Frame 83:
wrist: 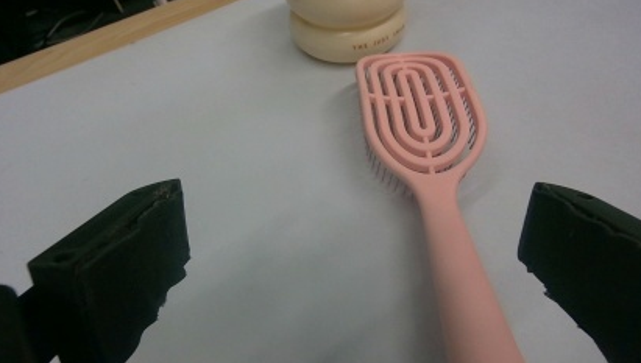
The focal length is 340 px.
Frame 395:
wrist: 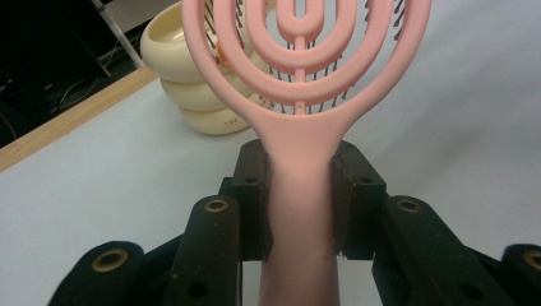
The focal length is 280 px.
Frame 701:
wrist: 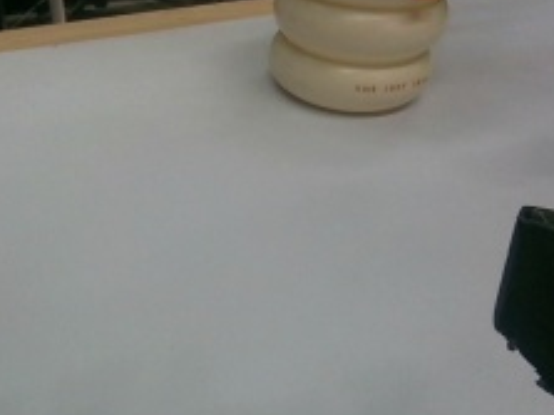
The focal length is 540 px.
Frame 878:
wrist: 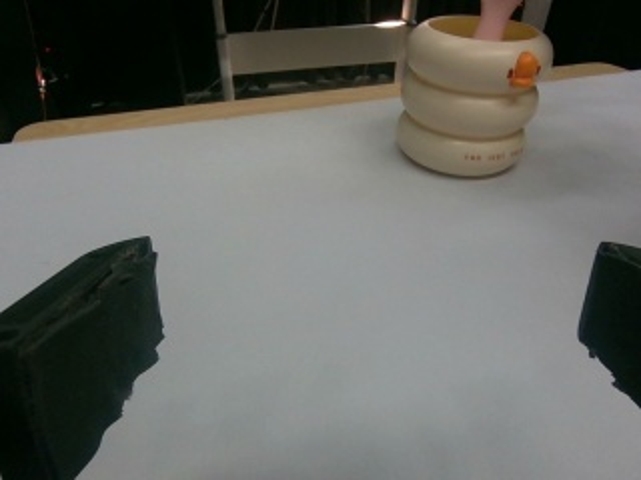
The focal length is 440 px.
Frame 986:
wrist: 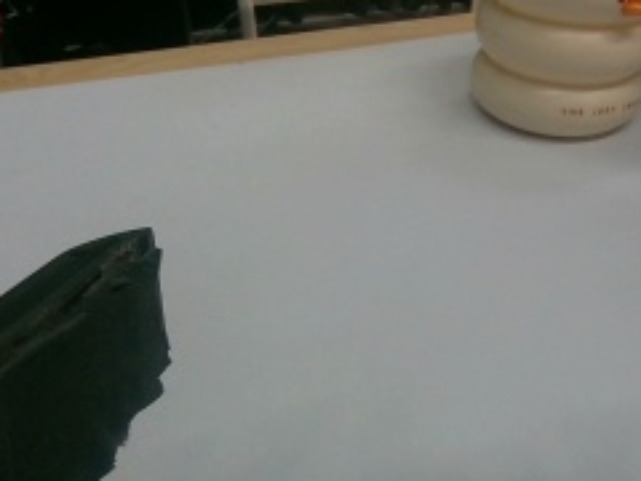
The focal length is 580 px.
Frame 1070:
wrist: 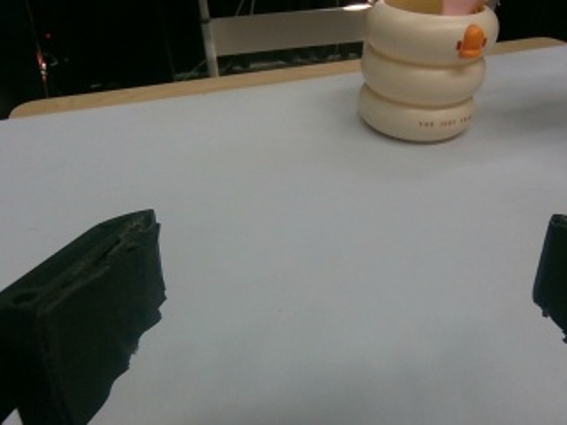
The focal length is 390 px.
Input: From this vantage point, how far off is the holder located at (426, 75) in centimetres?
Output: 28.1 centimetres
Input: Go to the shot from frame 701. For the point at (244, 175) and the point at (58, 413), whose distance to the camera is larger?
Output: The point at (244, 175)
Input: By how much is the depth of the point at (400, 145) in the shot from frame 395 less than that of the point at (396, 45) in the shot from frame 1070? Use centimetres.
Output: 5.9 centimetres
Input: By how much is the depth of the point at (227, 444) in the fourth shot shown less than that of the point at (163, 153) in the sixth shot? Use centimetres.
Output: 15.0 centimetres
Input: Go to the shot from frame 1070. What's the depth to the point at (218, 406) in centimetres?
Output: 16.2 centimetres
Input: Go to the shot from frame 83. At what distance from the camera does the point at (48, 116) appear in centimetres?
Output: 28.8 centimetres
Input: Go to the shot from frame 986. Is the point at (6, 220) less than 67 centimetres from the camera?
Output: Yes
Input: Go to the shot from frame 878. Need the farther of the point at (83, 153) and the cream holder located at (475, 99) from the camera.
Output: The point at (83, 153)
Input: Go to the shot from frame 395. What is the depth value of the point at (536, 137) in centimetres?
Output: 19.9 centimetres
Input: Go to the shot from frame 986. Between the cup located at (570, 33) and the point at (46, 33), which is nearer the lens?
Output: The cup located at (570, 33)
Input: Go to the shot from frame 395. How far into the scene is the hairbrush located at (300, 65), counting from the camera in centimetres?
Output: 7.8 centimetres
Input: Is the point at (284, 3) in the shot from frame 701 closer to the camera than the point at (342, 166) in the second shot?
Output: No
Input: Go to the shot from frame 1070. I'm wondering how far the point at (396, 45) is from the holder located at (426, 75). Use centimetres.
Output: 3.2 centimetres
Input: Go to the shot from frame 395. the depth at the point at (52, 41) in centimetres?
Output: 136.5 centimetres
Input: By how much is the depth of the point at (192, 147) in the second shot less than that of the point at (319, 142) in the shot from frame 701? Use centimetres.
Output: 4.1 centimetres
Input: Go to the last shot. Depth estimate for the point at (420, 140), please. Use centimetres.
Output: 31.5 centimetres
